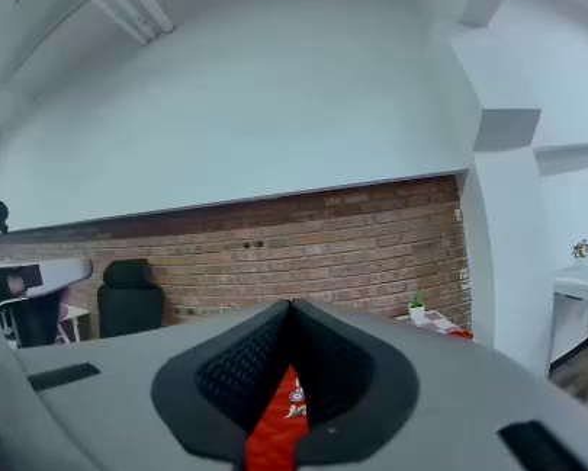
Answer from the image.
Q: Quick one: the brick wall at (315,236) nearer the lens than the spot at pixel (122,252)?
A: Yes.
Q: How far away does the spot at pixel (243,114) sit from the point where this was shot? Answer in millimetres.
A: 992 millimetres.
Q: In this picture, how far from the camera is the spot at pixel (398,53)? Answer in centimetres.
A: 87 centimetres.
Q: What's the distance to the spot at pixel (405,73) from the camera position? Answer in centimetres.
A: 87 centimetres.
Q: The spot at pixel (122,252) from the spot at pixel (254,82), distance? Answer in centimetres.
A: 136 centimetres.
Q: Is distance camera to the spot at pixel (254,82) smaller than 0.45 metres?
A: No.
